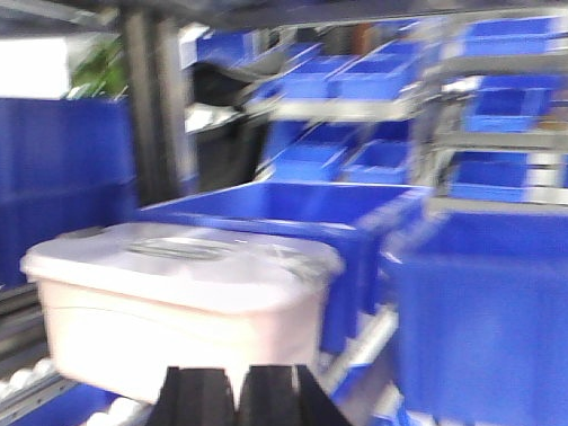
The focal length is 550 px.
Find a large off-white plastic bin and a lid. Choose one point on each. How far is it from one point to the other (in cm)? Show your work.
Large off-white plastic bin: pixel (142, 299), depth ≈ 52.5 cm
Lid: pixel (197, 267), depth ≈ 53.6 cm
Offset across the image ≈ 5.9 cm
Depth offset = 53.6 − 52.5 = 1.1 cm
Distance = √(offset across the image² + depth offset²) = √(5.9² + 1.1²) = 6.0 cm
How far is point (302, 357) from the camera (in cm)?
55.4
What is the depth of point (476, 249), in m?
0.779
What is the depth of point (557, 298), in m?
0.472
